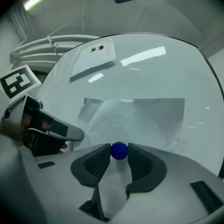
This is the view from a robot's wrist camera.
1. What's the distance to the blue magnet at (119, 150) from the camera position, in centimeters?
9.9 cm
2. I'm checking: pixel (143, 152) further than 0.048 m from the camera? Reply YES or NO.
YES
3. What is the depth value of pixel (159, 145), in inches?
3.8 in
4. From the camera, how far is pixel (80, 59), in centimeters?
28.1 cm
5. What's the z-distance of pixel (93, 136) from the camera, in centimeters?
14.4 cm
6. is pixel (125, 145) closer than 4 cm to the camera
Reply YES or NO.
NO
